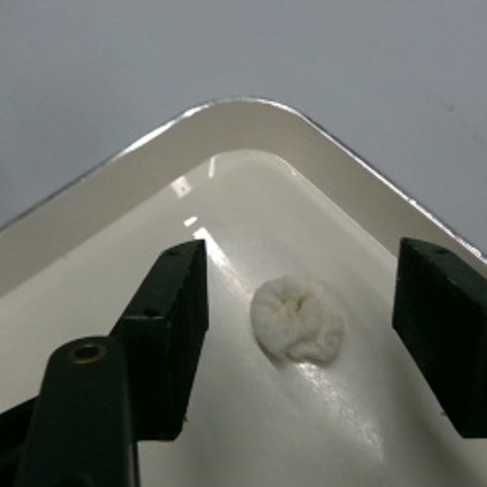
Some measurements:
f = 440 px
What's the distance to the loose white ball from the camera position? Its depth is about 11.4 cm.
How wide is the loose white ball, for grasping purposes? roughly 2.4 cm
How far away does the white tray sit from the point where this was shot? 14.0 cm.
